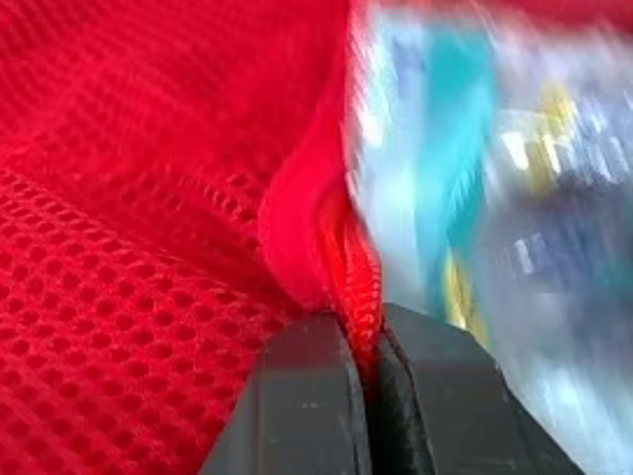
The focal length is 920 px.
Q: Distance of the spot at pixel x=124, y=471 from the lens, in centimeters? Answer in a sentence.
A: In this image, the depth of the spot at pixel x=124, y=471 is roughly 10.2 centimeters.
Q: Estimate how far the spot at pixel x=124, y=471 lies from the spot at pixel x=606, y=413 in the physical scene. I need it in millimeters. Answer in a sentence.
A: As the crow flies, the spot at pixel x=606, y=413 to the spot at pixel x=124, y=471 is 57 millimeters.
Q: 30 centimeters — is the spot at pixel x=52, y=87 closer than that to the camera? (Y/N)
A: Y
